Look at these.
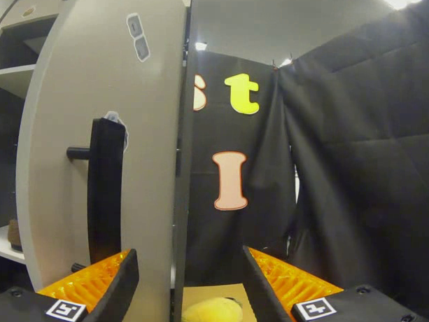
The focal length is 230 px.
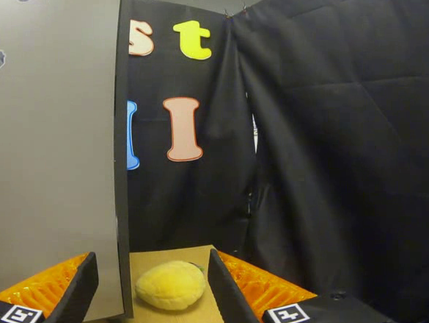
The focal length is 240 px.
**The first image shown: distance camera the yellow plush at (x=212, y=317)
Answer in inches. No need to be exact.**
roughly 19 in

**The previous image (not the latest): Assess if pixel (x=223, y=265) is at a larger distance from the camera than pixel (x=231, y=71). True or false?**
false

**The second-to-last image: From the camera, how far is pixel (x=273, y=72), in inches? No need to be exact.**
roughly 50 in

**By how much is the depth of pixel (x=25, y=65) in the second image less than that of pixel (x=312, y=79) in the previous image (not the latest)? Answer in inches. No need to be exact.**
31 in

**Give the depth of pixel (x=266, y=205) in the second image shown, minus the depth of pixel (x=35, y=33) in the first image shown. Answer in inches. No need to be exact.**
25 in

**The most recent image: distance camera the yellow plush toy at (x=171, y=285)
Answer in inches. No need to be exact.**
roughly 20 in

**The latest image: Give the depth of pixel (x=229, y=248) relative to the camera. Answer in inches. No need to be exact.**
roughly 42 in

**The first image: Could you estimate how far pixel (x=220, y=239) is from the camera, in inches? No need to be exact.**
roughly 40 in

